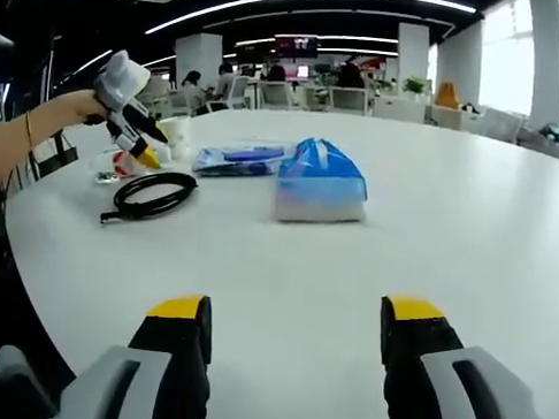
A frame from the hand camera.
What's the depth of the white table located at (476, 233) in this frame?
~23.4 cm

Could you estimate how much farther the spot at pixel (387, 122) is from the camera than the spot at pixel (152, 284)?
~75.7 cm

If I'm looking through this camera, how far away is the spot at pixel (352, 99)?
~257.0 cm

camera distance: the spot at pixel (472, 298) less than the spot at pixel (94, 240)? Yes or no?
yes

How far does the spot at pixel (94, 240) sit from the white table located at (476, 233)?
~48.1 cm

